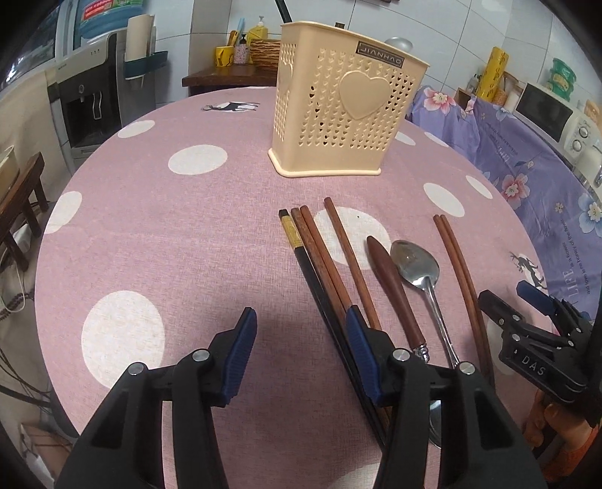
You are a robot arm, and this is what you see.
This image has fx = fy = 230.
What is the distance between the cream utensil holder at pixel (340, 112) and the black chopstick at pixel (312, 274), measured point to point?
a. 80.5 centimeters
b. 14.9 centimeters
c. 45.9 centimeters
d. 26.2 centimeters

b

Where along the depth axis is the black chopstick at pixel (312, 274), counting from the camera?
a. 15.5 centimeters
b. 9.2 centimeters

a

Please estimate how far the pink dotted table at pixel (169, 245) lies from the metal spoon at pixel (418, 263).
a. 9.2 centimeters
b. 19.5 centimeters

b

Is the pink dotted table at pixel (169, 245) in excess of 34 centimeters from the lens?
a. Yes
b. No

b

Work out how far the metal spoon at pixel (418, 263) is from the camera's viewpoint.
a. 17.0 centimeters
b. 26.5 centimeters

a

What's the z-distance of the cream utensil holder at pixel (340, 112) from the camera?
a. 12.7 centimeters
b. 8.9 centimeters
c. 18.3 centimeters

c

I need to know which of the point at (207, 113) and the point at (290, 345) is farther from the camera.
a. the point at (290, 345)
b. the point at (207, 113)

b

